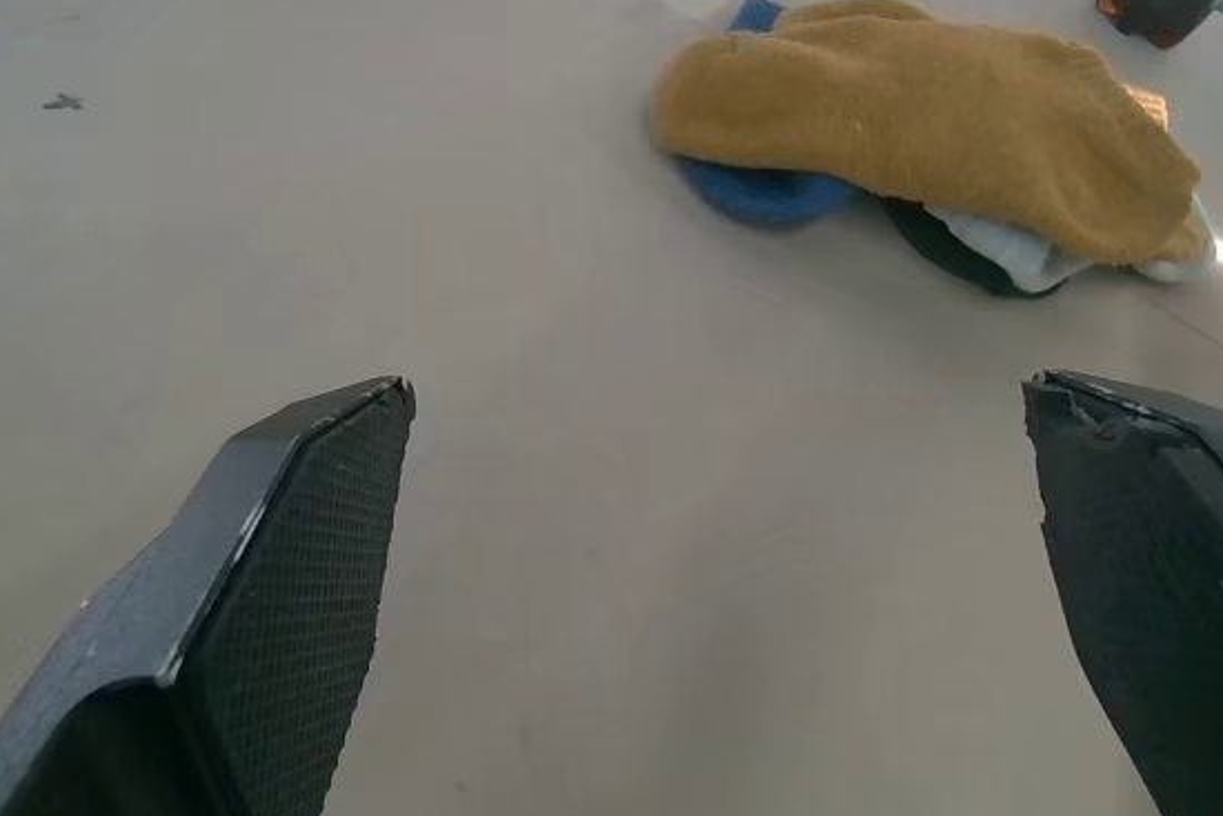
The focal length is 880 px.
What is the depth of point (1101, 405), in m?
0.086
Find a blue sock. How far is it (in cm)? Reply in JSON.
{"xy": [757, 187], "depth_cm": 28.5}
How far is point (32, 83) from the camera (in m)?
0.235
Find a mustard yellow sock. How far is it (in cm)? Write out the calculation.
Position in the image: (941, 114)
Edges: (683, 49), (1200, 182)
Size in the image = sqrt((1200 - 683)**2 + (182 - 49)**2) = 534 px
Real size ~ 17.4 cm
Distance = focal length * real size / size in the image = 880 * 17.4 / 534 = 28.7 cm
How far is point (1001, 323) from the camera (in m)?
0.301
